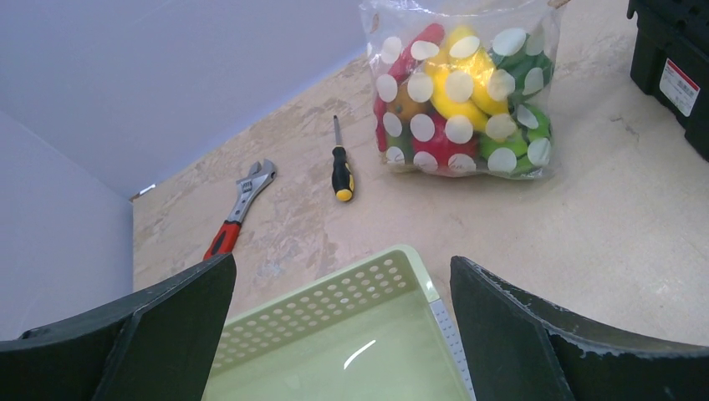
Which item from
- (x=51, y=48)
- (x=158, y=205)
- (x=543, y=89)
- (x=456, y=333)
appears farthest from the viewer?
(x=158, y=205)

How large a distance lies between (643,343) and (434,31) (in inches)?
14.25

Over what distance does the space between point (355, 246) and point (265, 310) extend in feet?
0.47

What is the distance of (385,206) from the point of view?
474 mm

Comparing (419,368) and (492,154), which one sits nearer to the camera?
(419,368)

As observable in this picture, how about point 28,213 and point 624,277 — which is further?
point 28,213

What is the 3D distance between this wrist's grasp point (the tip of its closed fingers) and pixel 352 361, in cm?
26.3

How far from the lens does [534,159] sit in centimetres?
36.9

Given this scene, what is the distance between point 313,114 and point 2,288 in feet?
1.59

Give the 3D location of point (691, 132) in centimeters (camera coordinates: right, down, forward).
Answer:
(33.8, -7.1, 36.3)

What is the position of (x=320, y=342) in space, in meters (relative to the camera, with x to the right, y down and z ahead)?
(-0.042, 0.153, 0.394)

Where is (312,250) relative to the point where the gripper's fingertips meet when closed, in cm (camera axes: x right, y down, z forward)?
(-5.4, 3.9, 32.7)

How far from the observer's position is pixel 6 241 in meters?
0.44

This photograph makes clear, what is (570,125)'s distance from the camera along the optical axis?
0.44m

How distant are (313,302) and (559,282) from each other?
241mm

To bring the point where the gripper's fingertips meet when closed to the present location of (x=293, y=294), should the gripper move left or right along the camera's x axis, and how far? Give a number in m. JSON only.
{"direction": "left", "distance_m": 0.056}

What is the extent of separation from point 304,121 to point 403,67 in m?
0.31

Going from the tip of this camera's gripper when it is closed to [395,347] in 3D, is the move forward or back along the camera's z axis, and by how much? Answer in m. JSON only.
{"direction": "forward", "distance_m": 0.214}

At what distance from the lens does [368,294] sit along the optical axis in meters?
0.38

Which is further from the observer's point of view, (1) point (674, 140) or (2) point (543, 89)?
(1) point (674, 140)

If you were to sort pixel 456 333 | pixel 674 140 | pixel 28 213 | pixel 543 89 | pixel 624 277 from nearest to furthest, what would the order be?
pixel 456 333, pixel 624 277, pixel 543 89, pixel 674 140, pixel 28 213

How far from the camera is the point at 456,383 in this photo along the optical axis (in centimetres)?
32.4

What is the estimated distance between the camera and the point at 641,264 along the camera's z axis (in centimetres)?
32.8

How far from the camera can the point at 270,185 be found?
22.93 inches

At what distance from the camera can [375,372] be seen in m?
0.35

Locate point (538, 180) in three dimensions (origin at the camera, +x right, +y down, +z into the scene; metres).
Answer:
(0.208, -0.026, 0.417)

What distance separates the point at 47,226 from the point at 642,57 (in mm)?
802
